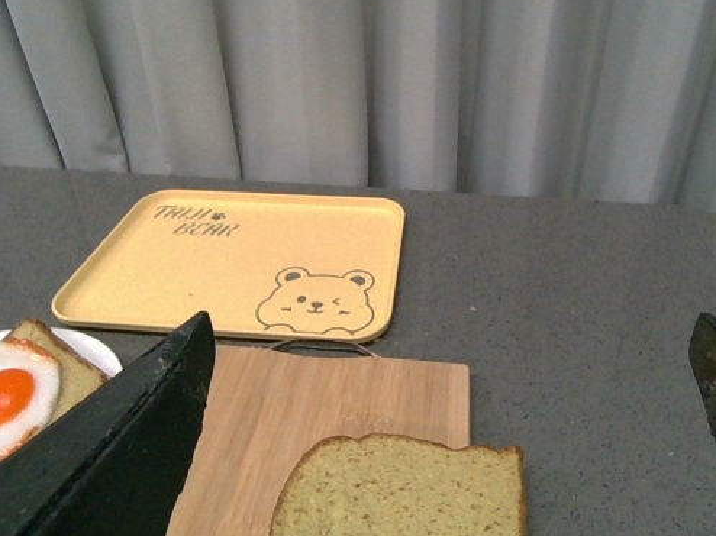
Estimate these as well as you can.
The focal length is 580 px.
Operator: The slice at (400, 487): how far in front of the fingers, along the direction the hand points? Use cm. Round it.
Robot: About 14 centimetres
